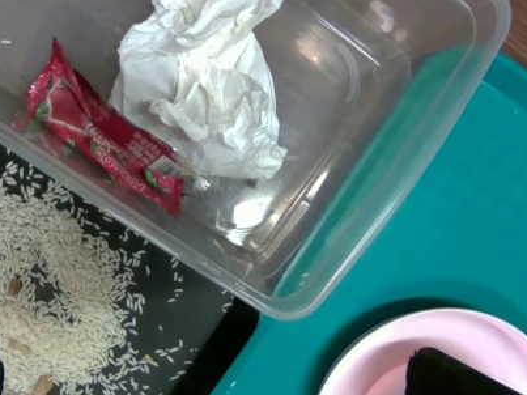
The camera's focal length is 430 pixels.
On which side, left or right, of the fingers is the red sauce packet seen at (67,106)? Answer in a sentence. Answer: The red sauce packet seen at (67,106) lies to the gripper's left.
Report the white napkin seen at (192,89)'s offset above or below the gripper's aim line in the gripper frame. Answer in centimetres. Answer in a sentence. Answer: The gripper's vertical error to the white napkin seen at (192,89), expressed in its own frame, is 2.8cm up.
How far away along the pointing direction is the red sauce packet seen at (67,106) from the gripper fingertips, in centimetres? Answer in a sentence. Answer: Moving straight along its axis, the tool tip reaches the level of the red sauce packet seen at (67,106) after 18.8cm.
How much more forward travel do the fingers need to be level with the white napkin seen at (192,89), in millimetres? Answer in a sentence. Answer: The gripper's remaining advance to be level with the white napkin seen at (192,89) is 189mm.
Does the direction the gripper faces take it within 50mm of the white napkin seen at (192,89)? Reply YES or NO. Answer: YES.
